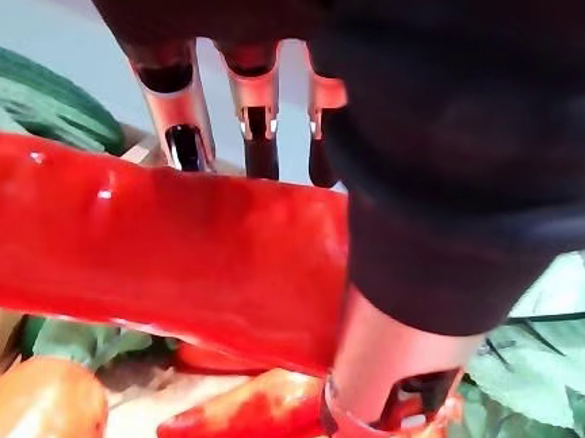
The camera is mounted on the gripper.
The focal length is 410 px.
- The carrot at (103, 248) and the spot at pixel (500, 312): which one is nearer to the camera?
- the spot at pixel (500, 312)
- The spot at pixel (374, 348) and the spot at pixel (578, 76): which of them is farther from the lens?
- the spot at pixel (374, 348)
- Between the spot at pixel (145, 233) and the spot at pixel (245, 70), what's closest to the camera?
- the spot at pixel (145, 233)
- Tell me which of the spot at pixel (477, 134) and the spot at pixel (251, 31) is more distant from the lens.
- the spot at pixel (251, 31)
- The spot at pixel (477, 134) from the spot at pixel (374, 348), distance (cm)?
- approx. 4.5 cm
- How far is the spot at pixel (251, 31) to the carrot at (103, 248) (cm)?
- approx. 6.4 cm
